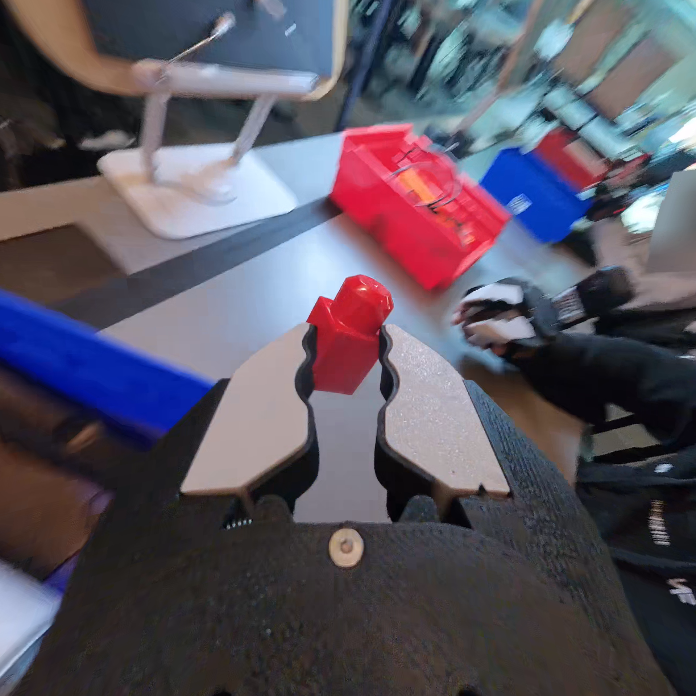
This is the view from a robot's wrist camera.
Between the red bin seen at (418, 215) and the red block seen at (348, 335), the object deeper in the scene is the red bin.
The distance from point (202, 145) to the red block seen at (348, 335) is 198.3 centimetres.
The Euclidean distance from the red bin seen at (418, 215) to point (674, 89) measures 651.5 centimetres.
Point (70, 485) sits 22.1 centimetres from the camera.
The image puts point (439, 36) at a depth of 306.4 centimetres.
Comparing how far point (674, 89) and point (44, 539) are from the camera, the farther is point (674, 89).
Measured in 3D, the distance from point (147, 535) to point (405, 36) is 423.5 centimetres.
